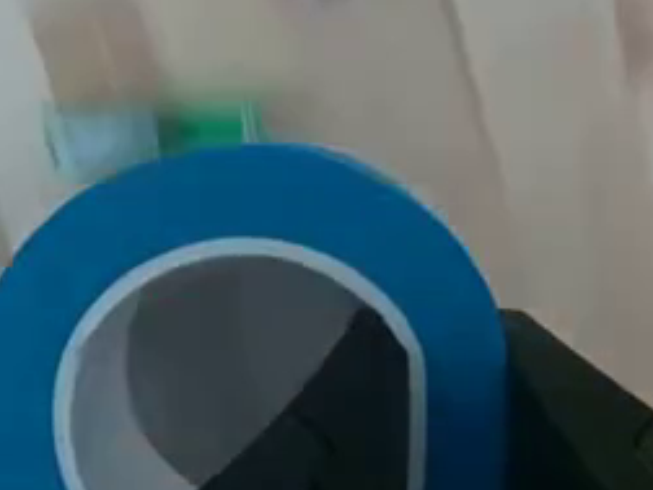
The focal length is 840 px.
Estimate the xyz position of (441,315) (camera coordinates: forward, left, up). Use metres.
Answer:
(0.090, -0.012, -0.007)

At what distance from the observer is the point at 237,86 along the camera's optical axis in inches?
10.40

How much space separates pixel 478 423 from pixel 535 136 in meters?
0.171

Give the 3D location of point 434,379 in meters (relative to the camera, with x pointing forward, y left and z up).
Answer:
(0.090, -0.011, -0.014)

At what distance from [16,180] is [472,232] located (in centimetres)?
15.5

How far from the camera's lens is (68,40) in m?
0.273

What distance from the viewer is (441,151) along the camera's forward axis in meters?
0.255

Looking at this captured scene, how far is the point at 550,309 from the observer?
261 mm

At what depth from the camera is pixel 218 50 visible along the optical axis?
0.262 meters

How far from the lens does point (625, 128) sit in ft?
0.788

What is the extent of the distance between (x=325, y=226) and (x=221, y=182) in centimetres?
1.2

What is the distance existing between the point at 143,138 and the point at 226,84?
0.031m

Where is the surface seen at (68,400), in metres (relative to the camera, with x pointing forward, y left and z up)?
(0.098, 0.029, -0.017)

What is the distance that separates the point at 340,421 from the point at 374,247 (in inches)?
0.89

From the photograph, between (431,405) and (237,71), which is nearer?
(431,405)

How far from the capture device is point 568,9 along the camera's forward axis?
234mm

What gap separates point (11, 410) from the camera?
9.9 cm

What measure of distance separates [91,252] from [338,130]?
17.2 cm

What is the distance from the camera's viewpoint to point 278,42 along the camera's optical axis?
10.11 inches
